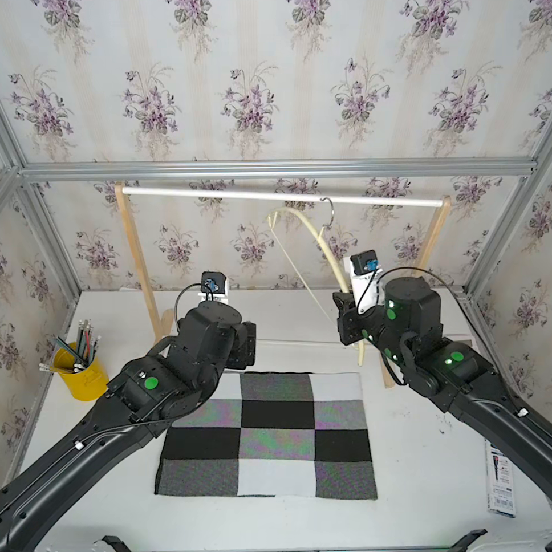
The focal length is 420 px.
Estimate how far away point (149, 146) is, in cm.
95.9
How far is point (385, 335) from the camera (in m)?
0.60
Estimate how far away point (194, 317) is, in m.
0.49
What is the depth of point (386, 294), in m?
0.55
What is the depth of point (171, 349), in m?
0.51
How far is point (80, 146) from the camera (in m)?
0.95
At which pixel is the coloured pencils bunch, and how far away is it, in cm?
(82, 357), 96.2 cm
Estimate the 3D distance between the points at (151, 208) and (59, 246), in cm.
28.2
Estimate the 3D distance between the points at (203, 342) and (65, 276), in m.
0.89
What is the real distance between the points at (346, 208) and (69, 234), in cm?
74.6
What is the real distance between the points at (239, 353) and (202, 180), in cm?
58.5
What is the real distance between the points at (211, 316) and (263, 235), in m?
0.70
